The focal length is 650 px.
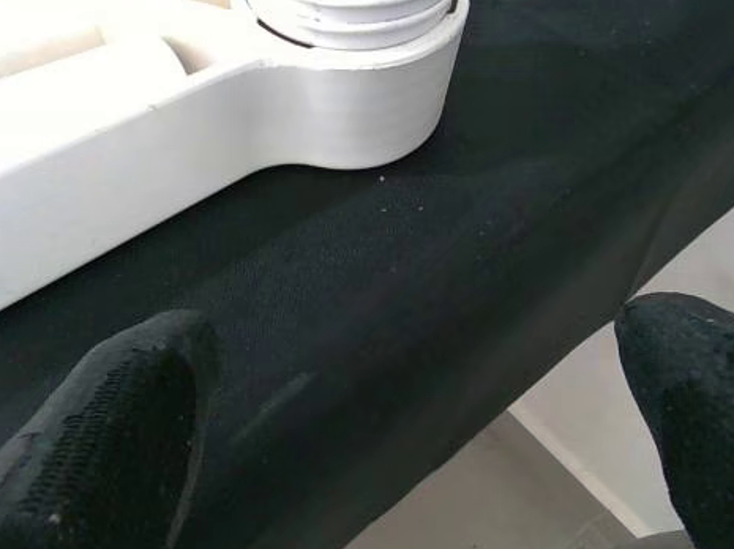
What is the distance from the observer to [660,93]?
25.8 centimetres

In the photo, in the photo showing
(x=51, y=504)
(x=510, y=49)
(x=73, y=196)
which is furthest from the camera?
(x=510, y=49)

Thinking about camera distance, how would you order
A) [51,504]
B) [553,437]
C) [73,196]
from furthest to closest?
[553,437] > [73,196] > [51,504]

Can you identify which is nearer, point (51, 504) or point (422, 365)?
point (51, 504)

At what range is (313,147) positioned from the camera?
216 millimetres

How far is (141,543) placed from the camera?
7.1cm

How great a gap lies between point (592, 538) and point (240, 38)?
0.827 metres

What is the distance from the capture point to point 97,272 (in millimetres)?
199

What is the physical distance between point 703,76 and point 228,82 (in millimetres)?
203

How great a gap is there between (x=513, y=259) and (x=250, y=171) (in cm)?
9.5

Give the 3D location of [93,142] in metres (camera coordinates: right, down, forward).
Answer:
(-0.070, -0.034, 0.166)

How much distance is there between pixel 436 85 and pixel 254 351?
0.104 m

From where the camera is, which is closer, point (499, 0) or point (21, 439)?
point (21, 439)

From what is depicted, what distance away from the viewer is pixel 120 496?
0.068m

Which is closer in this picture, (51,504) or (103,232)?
(51,504)

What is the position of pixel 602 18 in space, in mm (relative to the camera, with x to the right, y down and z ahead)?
(104, -113, 281)

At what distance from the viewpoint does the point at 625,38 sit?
272mm

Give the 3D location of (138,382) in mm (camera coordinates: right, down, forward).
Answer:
(-27, 13, 78)

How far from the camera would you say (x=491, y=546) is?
0.830 metres

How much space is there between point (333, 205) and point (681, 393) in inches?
5.86

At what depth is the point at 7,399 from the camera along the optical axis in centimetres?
17.6

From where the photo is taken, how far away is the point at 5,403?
0.575 feet

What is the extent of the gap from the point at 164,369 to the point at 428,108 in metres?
0.159
